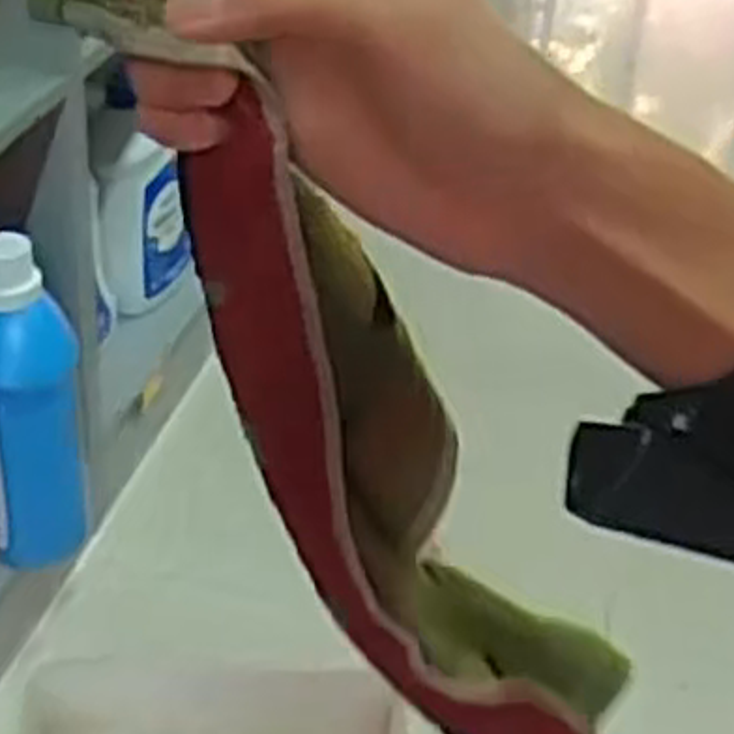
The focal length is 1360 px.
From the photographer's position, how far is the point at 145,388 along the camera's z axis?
157.4cm

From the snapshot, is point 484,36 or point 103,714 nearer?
point 484,36

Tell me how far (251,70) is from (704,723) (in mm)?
1049

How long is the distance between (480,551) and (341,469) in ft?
2.38

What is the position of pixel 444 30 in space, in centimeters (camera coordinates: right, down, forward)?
(1.9, -8.1, 32.6)

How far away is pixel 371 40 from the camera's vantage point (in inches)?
12.84

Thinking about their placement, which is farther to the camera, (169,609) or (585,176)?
(169,609)

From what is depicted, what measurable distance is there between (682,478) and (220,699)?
0.80m

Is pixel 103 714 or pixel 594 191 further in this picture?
pixel 103 714

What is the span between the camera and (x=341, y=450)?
45.8 cm

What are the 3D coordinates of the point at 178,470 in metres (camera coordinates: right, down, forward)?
(-0.190, 0.105, 1.373)

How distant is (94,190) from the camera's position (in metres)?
1.44

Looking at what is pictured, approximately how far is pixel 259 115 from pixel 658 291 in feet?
0.40

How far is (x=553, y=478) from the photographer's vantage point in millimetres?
1145

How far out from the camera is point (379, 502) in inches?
19.09

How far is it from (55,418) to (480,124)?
2.871ft

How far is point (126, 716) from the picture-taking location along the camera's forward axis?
1118 millimetres

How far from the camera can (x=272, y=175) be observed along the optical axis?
384 mm

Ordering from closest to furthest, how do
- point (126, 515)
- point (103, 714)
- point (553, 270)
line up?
1. point (553, 270)
2. point (103, 714)
3. point (126, 515)

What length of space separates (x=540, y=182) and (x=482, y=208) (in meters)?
0.02

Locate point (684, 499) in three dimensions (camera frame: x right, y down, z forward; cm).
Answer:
(9.3, 3.8, 41.5)

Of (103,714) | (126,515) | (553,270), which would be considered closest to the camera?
(553,270)

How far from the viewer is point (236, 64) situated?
36.6cm
